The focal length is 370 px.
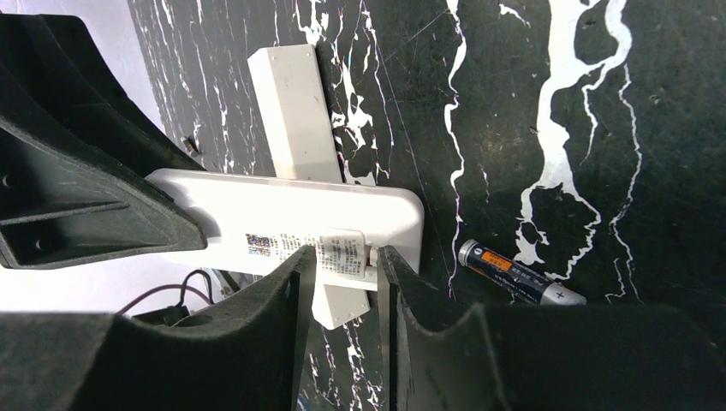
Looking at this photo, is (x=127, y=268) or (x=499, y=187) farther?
(x=127, y=268)

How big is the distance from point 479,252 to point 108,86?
187 millimetres

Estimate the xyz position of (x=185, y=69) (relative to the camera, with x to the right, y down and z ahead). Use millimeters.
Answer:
(-202, -158, 417)

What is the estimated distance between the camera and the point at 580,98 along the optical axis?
0.313 feet

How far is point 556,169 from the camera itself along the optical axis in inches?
4.20

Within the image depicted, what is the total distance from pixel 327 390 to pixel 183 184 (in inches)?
10.25

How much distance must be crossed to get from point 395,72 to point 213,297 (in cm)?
57.5

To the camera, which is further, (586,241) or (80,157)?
(80,157)

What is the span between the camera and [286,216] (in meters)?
0.152

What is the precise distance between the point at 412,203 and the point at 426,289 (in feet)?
0.181

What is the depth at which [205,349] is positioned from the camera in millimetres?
49

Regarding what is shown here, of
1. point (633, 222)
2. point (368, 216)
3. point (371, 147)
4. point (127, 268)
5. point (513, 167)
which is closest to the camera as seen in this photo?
point (633, 222)

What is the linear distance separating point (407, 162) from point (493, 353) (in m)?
0.126

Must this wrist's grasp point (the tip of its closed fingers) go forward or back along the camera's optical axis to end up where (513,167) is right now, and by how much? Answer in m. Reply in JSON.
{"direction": "back", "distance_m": 0.032}

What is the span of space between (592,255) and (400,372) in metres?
0.065

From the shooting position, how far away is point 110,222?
162mm

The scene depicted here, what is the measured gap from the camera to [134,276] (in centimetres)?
74.5

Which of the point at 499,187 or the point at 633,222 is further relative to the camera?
the point at 499,187

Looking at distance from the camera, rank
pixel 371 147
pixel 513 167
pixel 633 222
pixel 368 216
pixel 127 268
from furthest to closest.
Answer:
pixel 127 268 → pixel 371 147 → pixel 368 216 → pixel 513 167 → pixel 633 222

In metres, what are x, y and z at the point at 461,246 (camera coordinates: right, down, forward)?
(0.038, 0.015, 0.147)

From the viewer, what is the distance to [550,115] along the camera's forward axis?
0.338 ft

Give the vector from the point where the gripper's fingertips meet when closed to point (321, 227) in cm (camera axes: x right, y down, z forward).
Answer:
(-0.9, -1.0, 0.1)

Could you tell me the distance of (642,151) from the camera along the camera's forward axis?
0.288 feet

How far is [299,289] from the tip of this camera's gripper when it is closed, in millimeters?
34

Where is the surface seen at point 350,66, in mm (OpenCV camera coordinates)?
(-6, -65, 170)

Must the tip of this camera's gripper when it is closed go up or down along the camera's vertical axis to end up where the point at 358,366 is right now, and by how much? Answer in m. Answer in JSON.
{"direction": "down", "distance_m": 0.095}

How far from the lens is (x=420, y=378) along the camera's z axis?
0.060m
